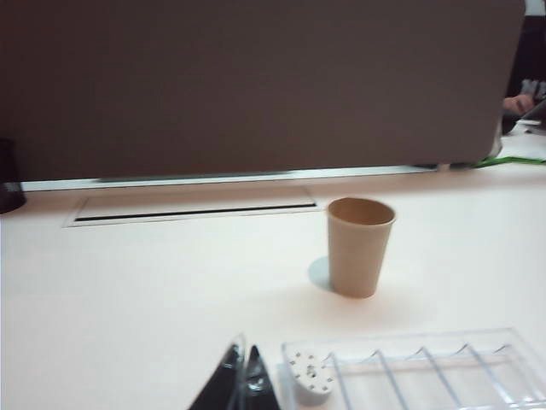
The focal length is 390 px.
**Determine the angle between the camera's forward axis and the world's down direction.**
~67°.

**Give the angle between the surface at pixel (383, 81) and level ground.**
~88°.

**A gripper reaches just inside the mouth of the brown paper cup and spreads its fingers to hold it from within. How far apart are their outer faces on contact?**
~7.1 centimeters.

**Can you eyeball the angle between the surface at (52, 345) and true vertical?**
~90°.

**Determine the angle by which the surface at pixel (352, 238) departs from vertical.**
~10°.

